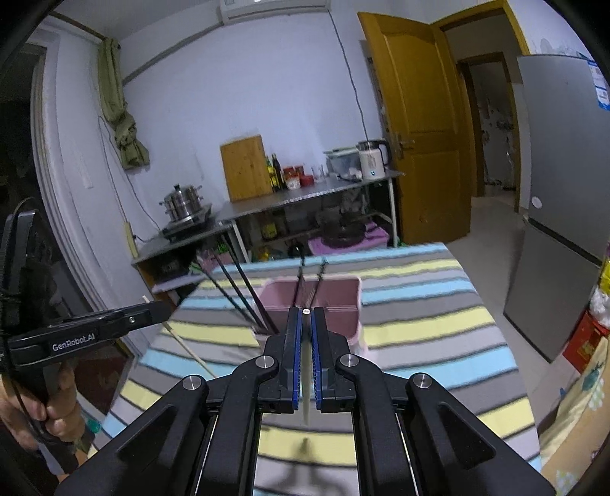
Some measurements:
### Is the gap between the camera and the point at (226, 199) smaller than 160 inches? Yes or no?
Yes

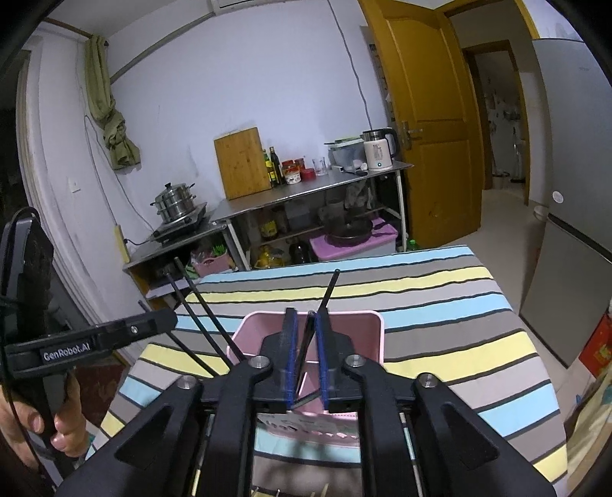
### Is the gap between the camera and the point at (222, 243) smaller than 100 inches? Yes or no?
Yes

